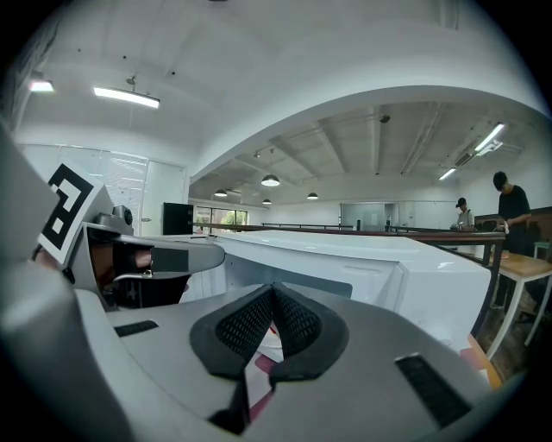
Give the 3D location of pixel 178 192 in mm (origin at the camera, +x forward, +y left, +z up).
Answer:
(2739, 2371, 644)

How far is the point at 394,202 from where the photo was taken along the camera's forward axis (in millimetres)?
3538

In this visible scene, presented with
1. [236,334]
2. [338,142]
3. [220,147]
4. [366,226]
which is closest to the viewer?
[236,334]

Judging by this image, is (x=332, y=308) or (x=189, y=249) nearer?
(x=332, y=308)

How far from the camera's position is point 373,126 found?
2.097 meters

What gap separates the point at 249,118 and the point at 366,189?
4.418m

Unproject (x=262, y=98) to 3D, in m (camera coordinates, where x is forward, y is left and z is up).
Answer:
(1.463, 0.178, 1.708)

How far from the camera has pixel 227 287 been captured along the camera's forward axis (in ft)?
1.026

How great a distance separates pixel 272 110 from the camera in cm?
134.1

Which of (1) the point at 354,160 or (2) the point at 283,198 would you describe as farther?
(2) the point at 283,198

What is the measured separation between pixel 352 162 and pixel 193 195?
18.214ft

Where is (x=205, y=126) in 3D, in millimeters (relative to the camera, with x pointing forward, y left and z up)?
(2694, 1771, 2368)

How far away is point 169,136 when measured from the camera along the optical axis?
238.5 cm

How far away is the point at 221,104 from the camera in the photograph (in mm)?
2193

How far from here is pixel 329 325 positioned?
0.168ft

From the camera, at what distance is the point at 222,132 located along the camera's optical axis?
210.3 cm

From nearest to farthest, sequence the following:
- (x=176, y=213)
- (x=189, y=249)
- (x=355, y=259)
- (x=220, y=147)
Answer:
(x=189, y=249)
(x=355, y=259)
(x=176, y=213)
(x=220, y=147)

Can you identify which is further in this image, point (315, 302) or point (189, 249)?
point (189, 249)

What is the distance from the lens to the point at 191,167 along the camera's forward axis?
2.936 meters

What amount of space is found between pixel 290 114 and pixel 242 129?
33.47 inches

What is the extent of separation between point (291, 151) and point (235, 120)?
2.067 m

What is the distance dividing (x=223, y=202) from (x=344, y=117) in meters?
4.808

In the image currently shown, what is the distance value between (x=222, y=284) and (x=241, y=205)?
5117 millimetres
